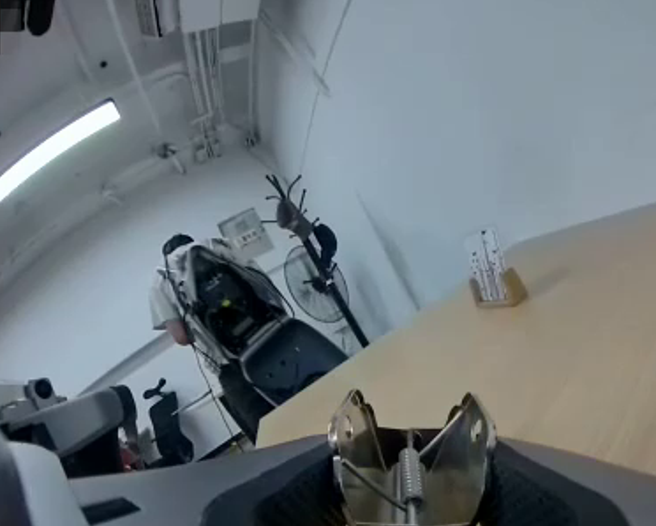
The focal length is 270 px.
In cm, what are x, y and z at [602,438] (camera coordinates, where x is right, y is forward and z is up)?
(16.6, 8.5, -11.0)

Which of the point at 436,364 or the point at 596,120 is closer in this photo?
the point at 436,364

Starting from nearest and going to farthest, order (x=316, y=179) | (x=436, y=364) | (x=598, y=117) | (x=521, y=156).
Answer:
1. (x=436, y=364)
2. (x=598, y=117)
3. (x=521, y=156)
4. (x=316, y=179)

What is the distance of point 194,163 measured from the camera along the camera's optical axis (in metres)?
3.35

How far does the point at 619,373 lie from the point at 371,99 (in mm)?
1525

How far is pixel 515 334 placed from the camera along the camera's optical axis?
280 mm

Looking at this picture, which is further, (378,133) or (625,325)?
(378,133)

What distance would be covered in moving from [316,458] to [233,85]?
3.33 m

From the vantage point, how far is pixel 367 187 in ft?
5.69

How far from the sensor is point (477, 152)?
34.09 inches

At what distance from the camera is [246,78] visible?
2.61 meters

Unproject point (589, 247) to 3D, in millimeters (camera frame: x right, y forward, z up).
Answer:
(516, 371, 53)

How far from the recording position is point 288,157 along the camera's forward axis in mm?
2966

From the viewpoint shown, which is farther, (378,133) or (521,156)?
(378,133)

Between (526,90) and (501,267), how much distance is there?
2.108ft

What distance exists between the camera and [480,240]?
426 mm

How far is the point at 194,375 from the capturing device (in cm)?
297.4

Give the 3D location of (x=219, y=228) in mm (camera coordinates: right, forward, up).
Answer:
(-1295, 3292, 418)

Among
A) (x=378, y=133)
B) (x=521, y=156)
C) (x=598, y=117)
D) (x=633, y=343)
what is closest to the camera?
(x=633, y=343)

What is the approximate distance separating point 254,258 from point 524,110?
3.05 metres

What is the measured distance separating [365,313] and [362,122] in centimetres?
209.8

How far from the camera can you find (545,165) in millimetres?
630

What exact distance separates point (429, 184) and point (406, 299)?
1011 mm
